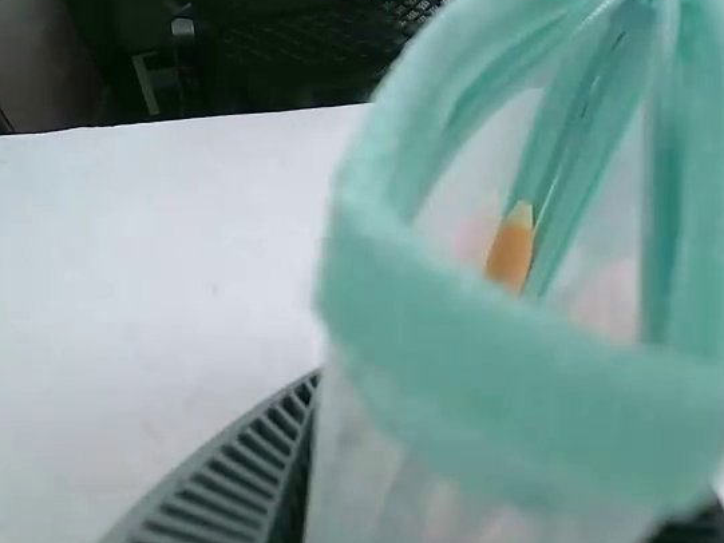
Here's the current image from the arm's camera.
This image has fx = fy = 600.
the spot at 129,262 depth (inches): 14.2
the spot at 18,59 distance from lens (inches): 31.2
lens-to-spot at 351,66 distance (inches): 28.2
further back: the spot at 245,43 or the spot at 284,328: spot at 245,43
closer: the spot at 129,205 or the spot at 328,54: spot at 129,205
